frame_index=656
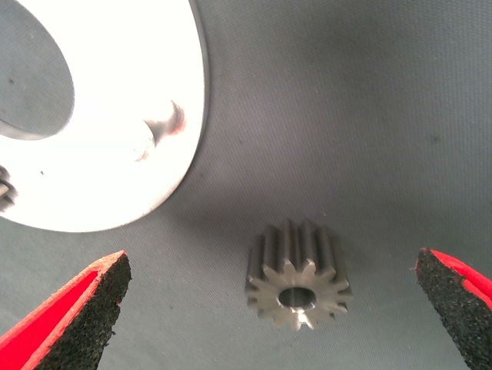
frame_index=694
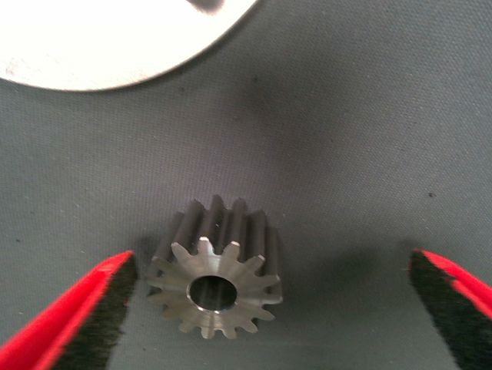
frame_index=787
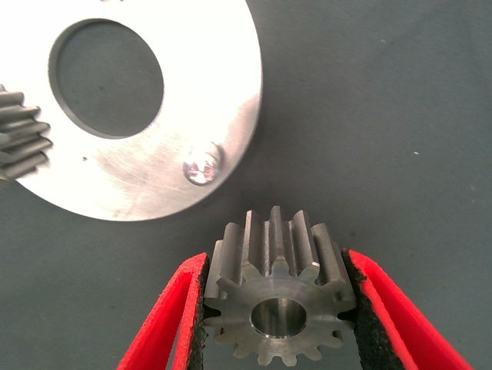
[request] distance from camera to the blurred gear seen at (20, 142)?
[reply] 12.2 centimetres
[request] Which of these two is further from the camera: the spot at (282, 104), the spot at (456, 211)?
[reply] the spot at (456, 211)
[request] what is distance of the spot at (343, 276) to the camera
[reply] 7.8 centimetres
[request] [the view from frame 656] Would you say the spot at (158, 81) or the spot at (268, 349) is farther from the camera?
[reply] the spot at (268, 349)
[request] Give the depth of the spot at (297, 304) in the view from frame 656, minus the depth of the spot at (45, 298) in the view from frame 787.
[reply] -5.6 centimetres
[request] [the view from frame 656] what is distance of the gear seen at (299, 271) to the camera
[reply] 10.7 centimetres
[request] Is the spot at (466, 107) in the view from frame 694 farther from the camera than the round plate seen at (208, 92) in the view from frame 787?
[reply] no
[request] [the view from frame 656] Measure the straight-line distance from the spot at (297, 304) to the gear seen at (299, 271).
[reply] 2.2 centimetres
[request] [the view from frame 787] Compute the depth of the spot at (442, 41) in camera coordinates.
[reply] 13.3 centimetres
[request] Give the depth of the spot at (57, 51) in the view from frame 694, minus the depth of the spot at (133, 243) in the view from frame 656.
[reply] -6.4 centimetres
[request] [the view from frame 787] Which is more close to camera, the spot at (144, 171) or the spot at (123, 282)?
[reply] the spot at (144, 171)
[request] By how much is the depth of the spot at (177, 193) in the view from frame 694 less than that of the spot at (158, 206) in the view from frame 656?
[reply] 2.6 centimetres
